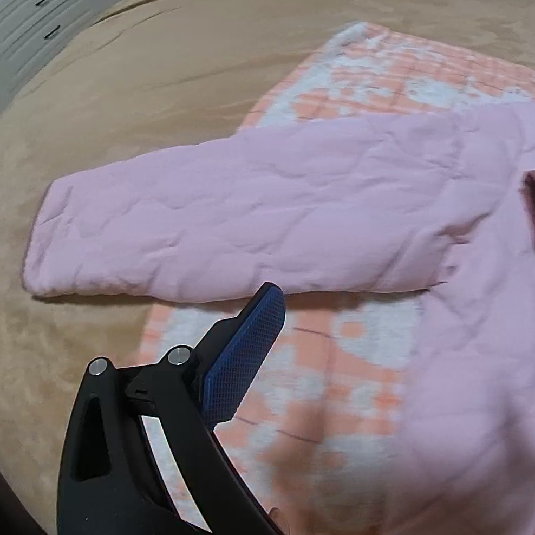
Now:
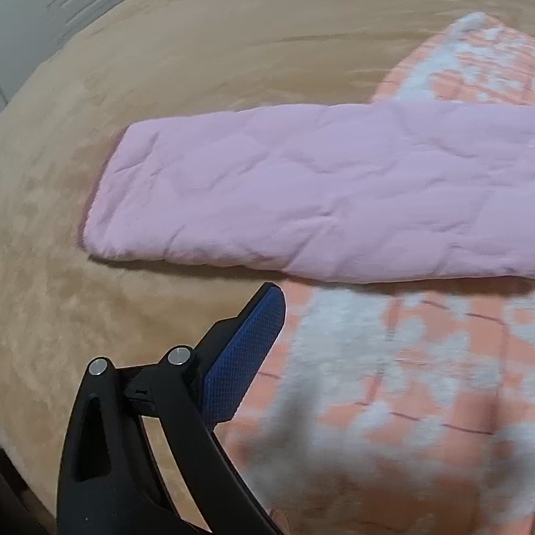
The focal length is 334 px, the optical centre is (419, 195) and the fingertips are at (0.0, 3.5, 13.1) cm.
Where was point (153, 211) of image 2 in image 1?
[66, 253]
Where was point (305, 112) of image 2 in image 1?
[172, 155]
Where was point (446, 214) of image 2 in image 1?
[257, 236]
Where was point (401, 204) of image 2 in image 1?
[223, 231]
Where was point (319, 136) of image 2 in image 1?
[179, 175]
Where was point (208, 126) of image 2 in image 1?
[104, 177]
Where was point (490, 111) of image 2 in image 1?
[337, 126]
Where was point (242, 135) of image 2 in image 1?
[126, 182]
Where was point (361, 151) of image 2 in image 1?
[205, 185]
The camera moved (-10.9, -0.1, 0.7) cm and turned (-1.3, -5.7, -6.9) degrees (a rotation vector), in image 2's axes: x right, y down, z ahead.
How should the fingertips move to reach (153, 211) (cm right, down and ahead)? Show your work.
In image 1: (66, 253)
Lens distortion: too large to triangulate
Depth ≈ 19.7 cm
Right of the camera ≈ -20.5 cm
Down from the camera ≈ 1.2 cm
Offset = (right, down, depth) - fingertips = (-20.5, 1.2, 19.7) - (0.0, 3.5, 13.1) = (-20.5, -2.3, 6.6) cm
If I closed now, would that point be between the fingertips? no
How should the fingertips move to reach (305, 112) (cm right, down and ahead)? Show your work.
In image 1: (172, 155)
Lens distortion: too large to triangulate
Depth ≈ 27.8 cm
Right of the camera ≈ -10.2 cm
Down from the camera ≈ -7.4 cm
Offset = (right, down, depth) - fingertips = (-10.2, -7.4, 27.8) - (0.0, 3.5, 13.1) = (-10.2, -10.9, 14.7) cm
If I closed now, would that point be between the fingertips? no
